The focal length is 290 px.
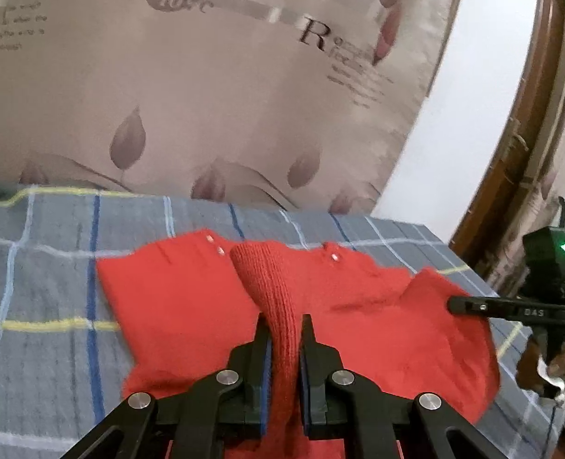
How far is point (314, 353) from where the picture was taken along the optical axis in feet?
0.30

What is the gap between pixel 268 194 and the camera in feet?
1.61

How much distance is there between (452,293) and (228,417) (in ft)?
0.95

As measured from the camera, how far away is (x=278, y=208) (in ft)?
1.69

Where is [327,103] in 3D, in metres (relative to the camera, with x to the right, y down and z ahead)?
(0.068, -0.195, 0.406)

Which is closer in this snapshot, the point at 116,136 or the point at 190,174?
the point at 116,136

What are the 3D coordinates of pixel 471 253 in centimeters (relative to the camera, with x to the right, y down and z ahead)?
(87.2, 10.0, 110.4)

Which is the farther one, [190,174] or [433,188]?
[433,188]

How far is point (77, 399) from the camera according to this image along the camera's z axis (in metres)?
0.14

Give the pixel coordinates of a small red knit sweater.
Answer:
(188, 303)

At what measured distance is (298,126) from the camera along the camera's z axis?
1.379 ft

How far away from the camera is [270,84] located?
0.37 m

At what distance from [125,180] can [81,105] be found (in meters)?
0.14

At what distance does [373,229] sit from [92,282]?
1.703 ft

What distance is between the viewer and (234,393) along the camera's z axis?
0.237 feet

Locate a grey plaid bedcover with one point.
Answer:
[3,303]

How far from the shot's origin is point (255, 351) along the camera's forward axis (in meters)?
0.09

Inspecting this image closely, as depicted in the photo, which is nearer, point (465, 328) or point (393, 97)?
point (465, 328)

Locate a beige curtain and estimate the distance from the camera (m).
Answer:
(188, 71), 0.324 m

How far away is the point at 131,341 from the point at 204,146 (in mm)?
297
